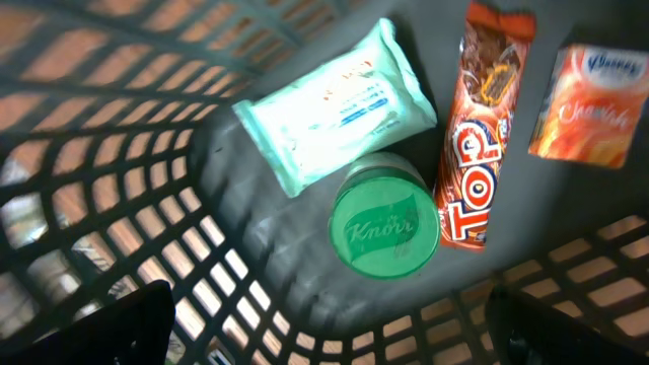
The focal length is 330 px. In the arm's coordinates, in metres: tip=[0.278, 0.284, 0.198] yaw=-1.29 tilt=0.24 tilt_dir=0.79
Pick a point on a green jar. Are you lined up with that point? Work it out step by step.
Green jar: pixel (383, 222)
Going straight down, the gripper lands at: (345, 199)
Error right in the picture ≈ 0.023 m
Error up in the picture ≈ -0.012 m
Picture right, in the arm's axes = (cos(yaw), sin(yaw)) = (cos(-1.29), sin(-1.29)) = (0.277, -0.961)
Picture up, in the arm's axes = (-sin(yaw), cos(yaw)) = (0.961, 0.277)
Move = error right × picture right + error up × picture up = 0.023 × (0.277, -0.961) + (-0.012) × (0.961, 0.277) = (-0.005, -0.025) m
Goal = tip + move = (0.278, 0.284) + (-0.005, -0.025) = (0.273, 0.259) m
Length of the move = √((-0.005)² + (-0.025)²) = 0.025 m
Lined up (within 0.02 m)? 0.025 ≥ 0.02, so no
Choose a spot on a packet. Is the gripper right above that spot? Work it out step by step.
Packet: pixel (355, 106)
Going straight down, the gripper lands at: (345, 199)
Error right in the picture ≈ 0.002 m
Error up in the picture ≈ 0.051 m
Picture right, in the arm's axes = (cos(yaw), sin(yaw)) = (cos(-1.29), sin(-1.29)) = (0.277, -0.961)
Picture up, in the arm's axes = (-sin(yaw), cos(yaw)) = (0.961, 0.277)
Move = error right × picture right + error up × picture up = 0.002 × (0.277, -0.961) + 0.051 × (0.961, 0.277) = (0.050, 0.012) m
Goal = tip + move = (0.278, 0.284) + (0.050, 0.012) = (0.328, 0.296) m
Length of the move = √(0.050² + 0.012²) = 0.051 m
Lined up (within 0.02 m)? 0.051 ≥ 0.02, so no
